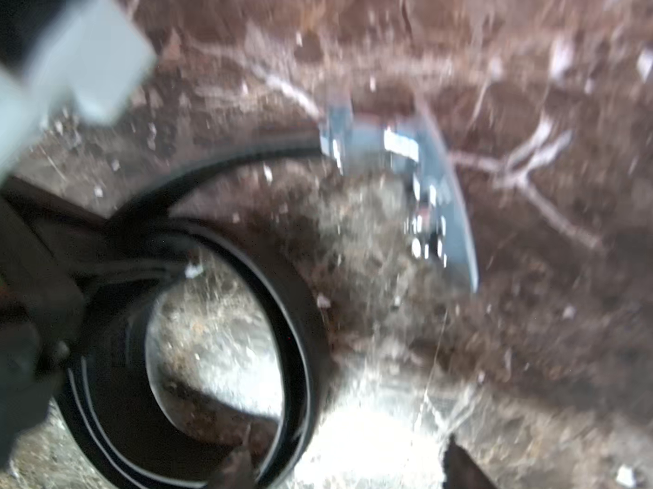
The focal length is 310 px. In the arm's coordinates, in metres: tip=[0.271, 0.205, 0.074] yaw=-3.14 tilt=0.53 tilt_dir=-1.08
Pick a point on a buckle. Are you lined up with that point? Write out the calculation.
Buckle: at (424, 189)
Spot straight below the gripper: (380, 391)
Gap right in the image ≈ 0.020 m
Gap up in the image ≈ 0.092 m
Image right, in the arm's axes = (cos(yaw), sin(yaw)) = (cos(-3.14), sin(-3.14)) = (-1.000, -0.002)
Image up, in the arm's axes = (-sin(yaw), cos(yaw)) = (0.002, -1.000)
Move = gap right · image right + gap up · image up = 0.020 · (-1.000, -0.002) + 0.092 · (0.002, -1.000) = (-0.020, -0.092) m
New position = tip + move = (0.271, 0.205) + (-0.020, -0.092) = (0.251, 0.113) m
Distance to move = √((-0.020)² + (-0.092)²) = 0.094 m
Lined up (within 0.02 m)? 0.094 ≥ 0.02, so no
